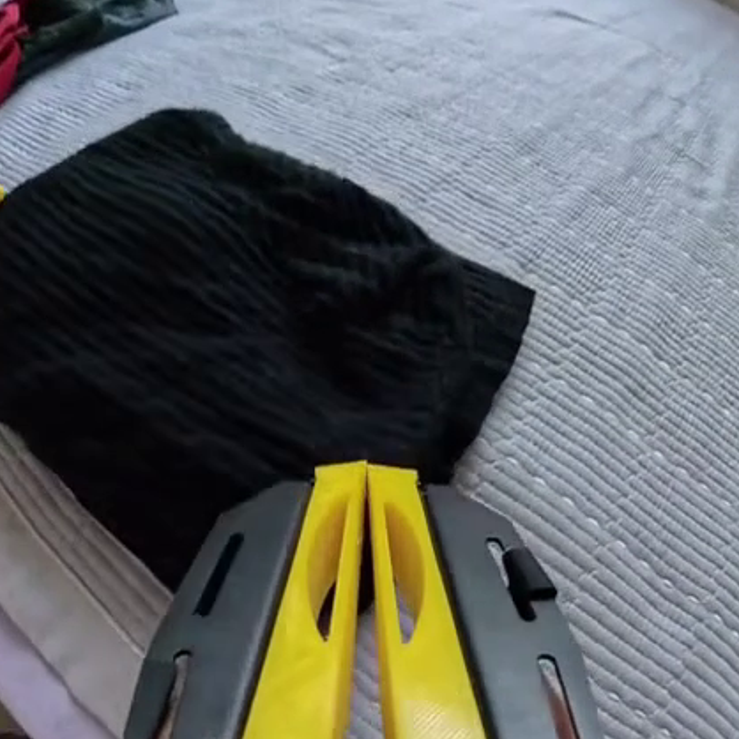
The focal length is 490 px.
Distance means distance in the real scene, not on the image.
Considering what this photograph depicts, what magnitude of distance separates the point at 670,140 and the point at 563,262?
0.259 meters

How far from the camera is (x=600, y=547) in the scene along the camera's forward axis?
186 millimetres

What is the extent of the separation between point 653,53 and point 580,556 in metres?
0.685

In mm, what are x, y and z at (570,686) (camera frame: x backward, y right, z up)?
(-59, 30, -45)

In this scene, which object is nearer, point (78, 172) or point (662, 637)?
point (662, 637)

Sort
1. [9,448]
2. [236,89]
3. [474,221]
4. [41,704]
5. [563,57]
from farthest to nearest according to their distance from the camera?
1. [563,57]
2. [236,89]
3. [474,221]
4. [9,448]
5. [41,704]

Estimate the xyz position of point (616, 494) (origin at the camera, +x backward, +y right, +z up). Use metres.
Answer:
(-0.202, 0.111, -0.052)

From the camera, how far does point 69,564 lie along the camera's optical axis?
0.176m

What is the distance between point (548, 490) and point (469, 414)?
0.048m

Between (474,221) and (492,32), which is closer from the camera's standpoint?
(474,221)

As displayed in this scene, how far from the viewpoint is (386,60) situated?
1.383 feet

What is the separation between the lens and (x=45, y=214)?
197 mm

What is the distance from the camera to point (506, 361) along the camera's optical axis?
0.735ft

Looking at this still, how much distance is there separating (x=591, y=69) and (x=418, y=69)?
0.681ft

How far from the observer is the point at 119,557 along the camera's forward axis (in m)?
0.179

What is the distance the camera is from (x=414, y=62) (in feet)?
1.389

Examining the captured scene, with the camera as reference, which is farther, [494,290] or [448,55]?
[448,55]

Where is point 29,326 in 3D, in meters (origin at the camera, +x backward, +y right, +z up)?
(-0.181, -0.142, 0.024)

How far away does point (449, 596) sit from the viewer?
0.252 feet

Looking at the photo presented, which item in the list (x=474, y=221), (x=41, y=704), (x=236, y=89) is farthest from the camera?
(x=236, y=89)

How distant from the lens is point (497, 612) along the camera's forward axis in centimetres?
7.2

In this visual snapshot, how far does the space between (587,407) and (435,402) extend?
0.083 meters

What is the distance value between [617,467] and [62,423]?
0.239 metres
